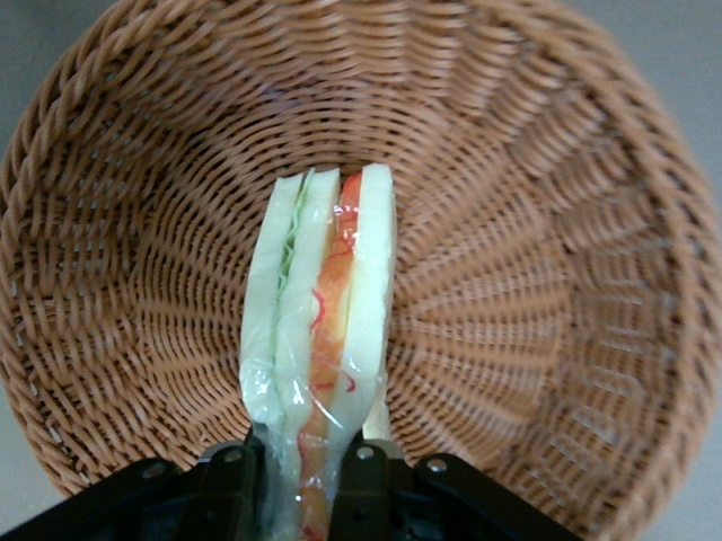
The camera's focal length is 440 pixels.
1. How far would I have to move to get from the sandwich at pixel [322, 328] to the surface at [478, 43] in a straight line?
about 11.4 cm
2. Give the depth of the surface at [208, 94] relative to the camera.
about 18.7 cm
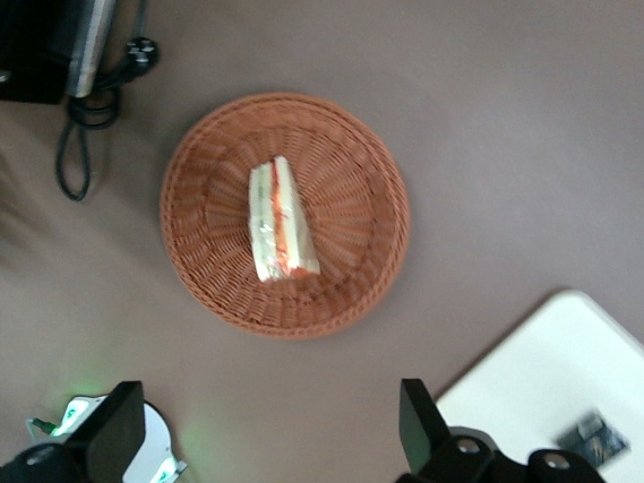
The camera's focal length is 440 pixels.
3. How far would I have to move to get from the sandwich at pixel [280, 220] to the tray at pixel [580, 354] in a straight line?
about 43.5 cm
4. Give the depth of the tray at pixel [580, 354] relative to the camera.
about 57.3 cm
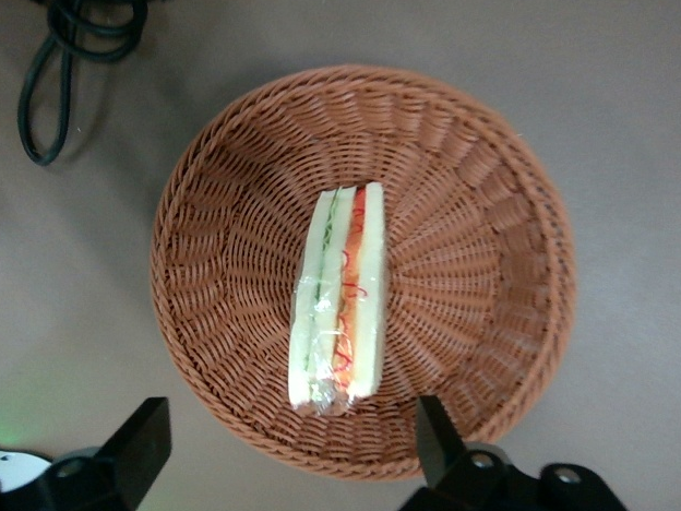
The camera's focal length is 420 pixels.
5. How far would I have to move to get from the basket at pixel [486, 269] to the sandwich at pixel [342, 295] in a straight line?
about 12.3 cm
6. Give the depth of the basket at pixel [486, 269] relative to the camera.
about 31.0 cm
